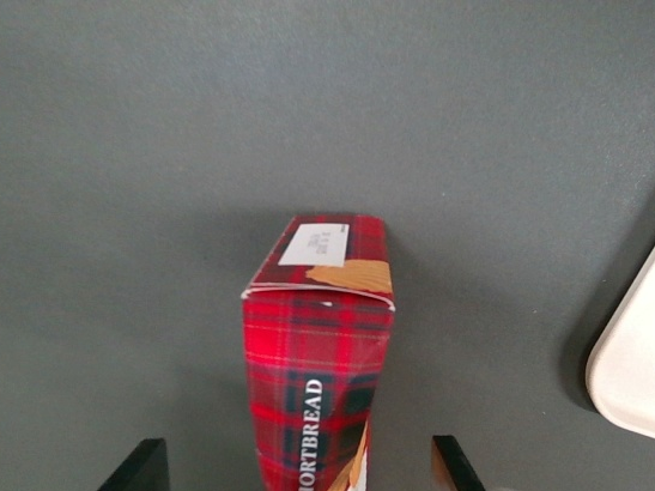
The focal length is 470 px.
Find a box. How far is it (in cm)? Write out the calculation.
Position in the image: (317, 302)
Endpoints: (250, 397), (373, 394)
Size in the image = √((373 - 250)² + (397 - 394)²) = 123 px
True size ≈ 3.4 cm
Depth = focal length · true size / size in the image = 470 · 3.4 / 123 = 13.0 cm
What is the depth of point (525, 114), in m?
0.196
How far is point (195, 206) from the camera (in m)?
0.212
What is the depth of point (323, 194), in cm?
20.9
